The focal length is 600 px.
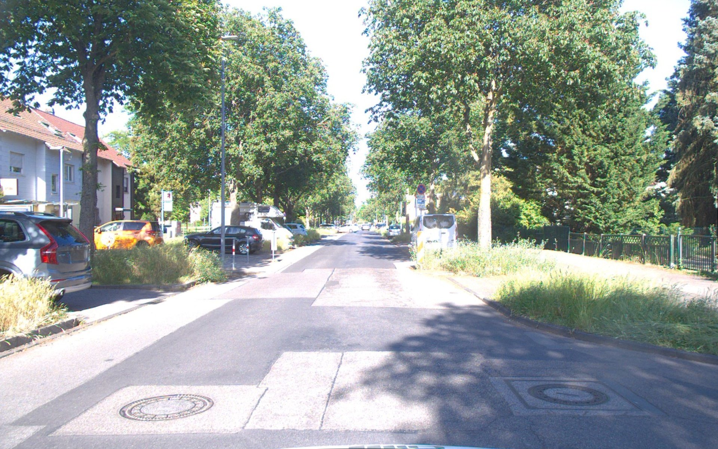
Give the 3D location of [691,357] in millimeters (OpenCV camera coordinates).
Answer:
(4021, 1606, 7434)

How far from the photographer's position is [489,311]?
441 inches

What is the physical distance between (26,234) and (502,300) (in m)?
8.78

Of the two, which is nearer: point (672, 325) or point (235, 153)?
point (672, 325)

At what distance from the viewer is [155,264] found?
52.8 feet

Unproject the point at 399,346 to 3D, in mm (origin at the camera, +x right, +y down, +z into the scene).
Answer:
(443, 1516, 7647)

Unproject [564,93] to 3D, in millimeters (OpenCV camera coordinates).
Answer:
(6348, -3855, 19224)

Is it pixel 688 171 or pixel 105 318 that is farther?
pixel 688 171

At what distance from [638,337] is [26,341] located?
27.2 feet

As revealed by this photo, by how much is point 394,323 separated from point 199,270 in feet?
29.3

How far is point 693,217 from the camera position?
30032 millimetres

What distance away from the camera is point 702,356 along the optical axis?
7.36m

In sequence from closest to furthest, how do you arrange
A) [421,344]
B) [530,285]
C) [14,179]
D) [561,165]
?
1. [421,344]
2. [530,285]
3. [561,165]
4. [14,179]

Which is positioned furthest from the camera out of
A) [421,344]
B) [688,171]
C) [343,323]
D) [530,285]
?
[688,171]

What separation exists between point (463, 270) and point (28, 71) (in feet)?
46.0

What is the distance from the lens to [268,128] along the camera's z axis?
3709 cm

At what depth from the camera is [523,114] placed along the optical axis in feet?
90.9

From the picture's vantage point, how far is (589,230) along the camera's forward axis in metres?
28.6

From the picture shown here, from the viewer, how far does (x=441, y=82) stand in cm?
1749

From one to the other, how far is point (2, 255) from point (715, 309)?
11.4 m

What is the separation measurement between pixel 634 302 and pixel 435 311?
137 inches

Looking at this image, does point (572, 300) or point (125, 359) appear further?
point (572, 300)

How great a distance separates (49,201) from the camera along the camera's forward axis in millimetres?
40065
